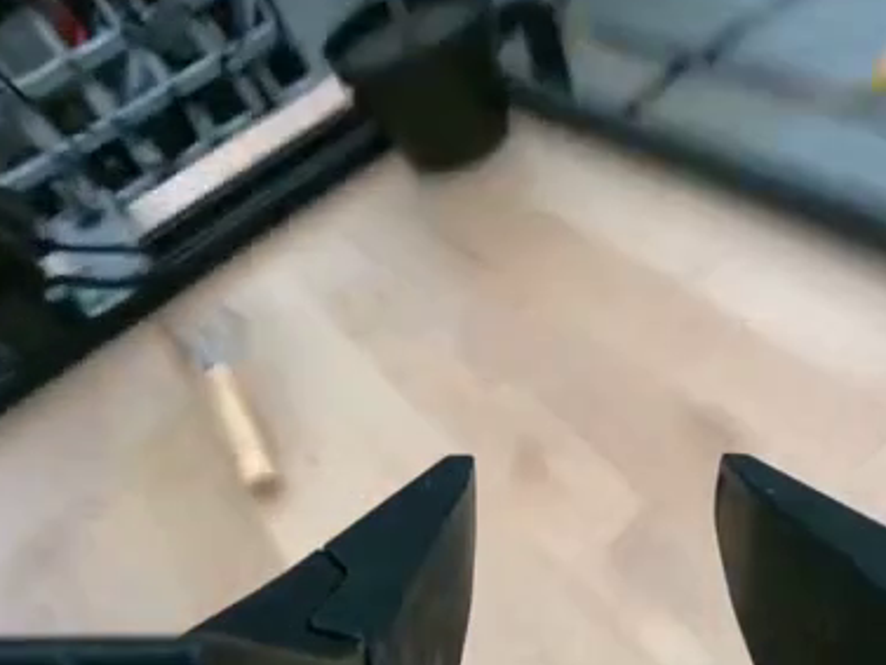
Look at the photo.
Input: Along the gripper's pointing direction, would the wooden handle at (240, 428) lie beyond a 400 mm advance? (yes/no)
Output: No.
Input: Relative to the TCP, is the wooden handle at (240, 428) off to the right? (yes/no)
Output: No.
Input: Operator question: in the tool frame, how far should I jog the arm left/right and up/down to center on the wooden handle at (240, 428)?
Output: 162 mm left, 123 mm down.
